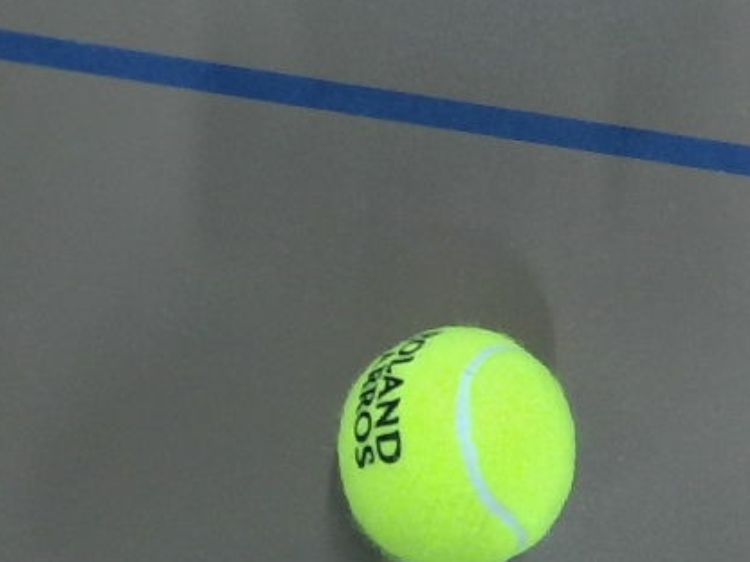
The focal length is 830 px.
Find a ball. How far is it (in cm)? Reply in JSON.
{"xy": [457, 433], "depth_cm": 21.4}
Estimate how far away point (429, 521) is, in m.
0.214
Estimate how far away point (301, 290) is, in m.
0.279
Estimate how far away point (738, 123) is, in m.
0.279
